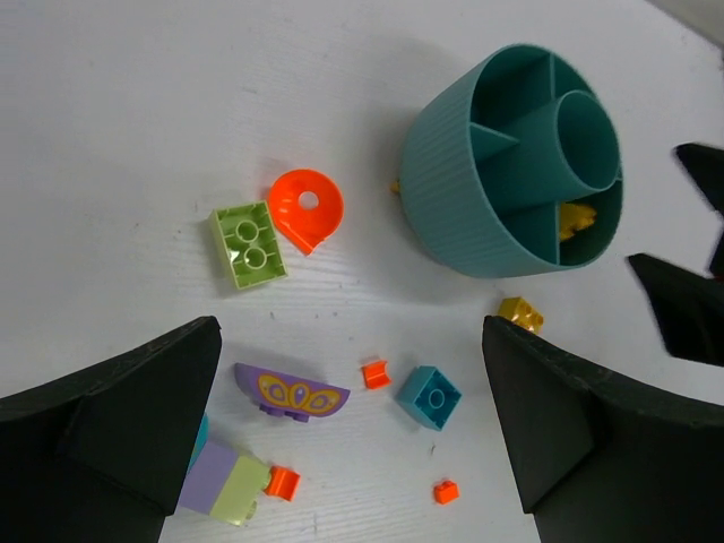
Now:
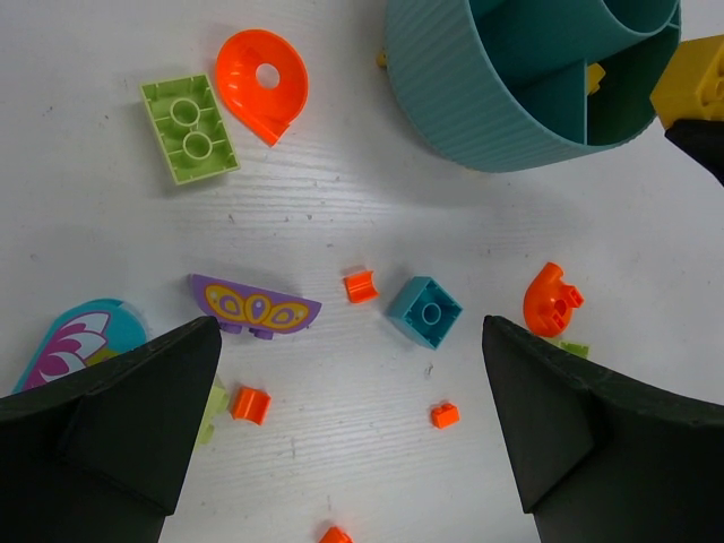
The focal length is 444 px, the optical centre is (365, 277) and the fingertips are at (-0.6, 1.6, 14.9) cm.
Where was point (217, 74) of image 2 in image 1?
[270, 199]
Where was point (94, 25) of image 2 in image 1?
[177, 160]
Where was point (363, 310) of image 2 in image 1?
[377, 395]
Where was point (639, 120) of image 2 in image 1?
[597, 249]
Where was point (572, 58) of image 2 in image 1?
[546, 199]
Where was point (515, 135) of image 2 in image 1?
[500, 248]
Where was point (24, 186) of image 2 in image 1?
[110, 288]
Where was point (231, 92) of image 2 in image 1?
[280, 214]
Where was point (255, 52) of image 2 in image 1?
[301, 183]
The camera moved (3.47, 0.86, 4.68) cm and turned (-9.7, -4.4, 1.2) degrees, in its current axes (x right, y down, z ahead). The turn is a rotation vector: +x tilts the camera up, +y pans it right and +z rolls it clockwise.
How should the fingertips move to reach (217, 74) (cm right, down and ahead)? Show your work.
Same point in image 1: (270, 199)
Lens distortion: small
With the camera's turn undone = (270, 199) rotated by (9.7, 4.4, -1.2) degrees = (299, 122)
Parallax in x = 299 − 217 = 82 px
Pixels from centre = 299 − 365 = -66 px
Depth = (focal length × move right − pixels from centre × move ahead) / parallax = (444 × 3.47 − (-66) × 4.68) / 82 = (1540.68 − (-308.88)) / 82 = 1849.56 / 82 = 22.6 cm
Right of the camera ≈ -7.6 cm
Down from the camera ≈ -10.5 cm
From the fingertips = (right, down, depth) − fingertips = (-7.6, -10.5, 22.6) − (-0.6, 1.6, 14.9) = (-7.0, -12.1, 7.7) cm
Between the fingers? no
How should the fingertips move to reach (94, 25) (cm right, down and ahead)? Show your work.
Same point in image 1: (177, 160)
Lens distortion: small
With the camera's turn undone = (177, 160) rotated by (9.7, 4.4, -1.2) degrees = (203, 84)
Parallax in x = 203 − 94 = 109 px
Pixels from centre = 203 − 365 = -162 px
Depth = (focal length × move right − pixels from centre × move ahead) / parallax = (444 × 3.47 − (-162) × 4.68) / 109 = (1540.68 − (-758.16)) / 109 = 2298.84 / 109 = 21.1 cm
Right of the camera ≈ -13.1 cm
Down from the camera ≈ -12.2 cm
From the fingertips = (right, down, depth) − fingertips = (-13.1, -12.2, 21.1) − (-0.6, 1.6, 14.9) = (-12.5, -13.8, 6.2) cm
Between the fingers? no
